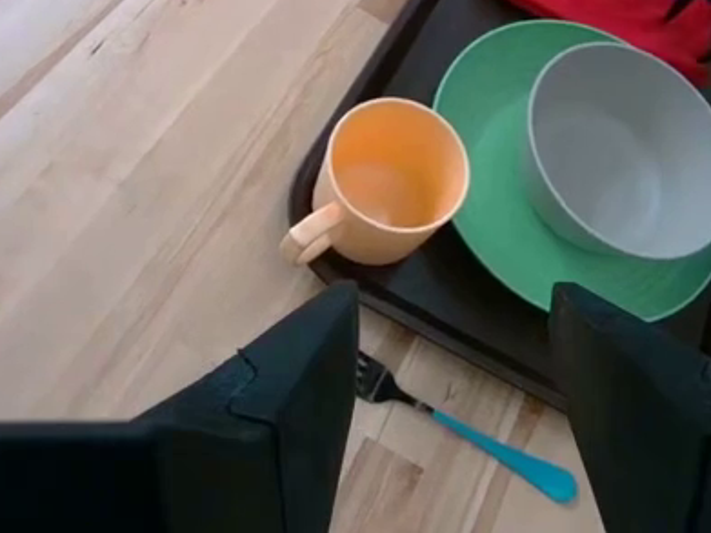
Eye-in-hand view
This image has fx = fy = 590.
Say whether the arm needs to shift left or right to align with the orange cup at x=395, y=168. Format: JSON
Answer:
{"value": "left"}
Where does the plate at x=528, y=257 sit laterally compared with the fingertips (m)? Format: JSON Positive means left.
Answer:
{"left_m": -0.079}
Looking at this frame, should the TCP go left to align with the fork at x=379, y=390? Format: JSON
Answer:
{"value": true}
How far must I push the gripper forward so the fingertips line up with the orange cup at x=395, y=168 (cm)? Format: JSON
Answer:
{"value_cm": 30.9}
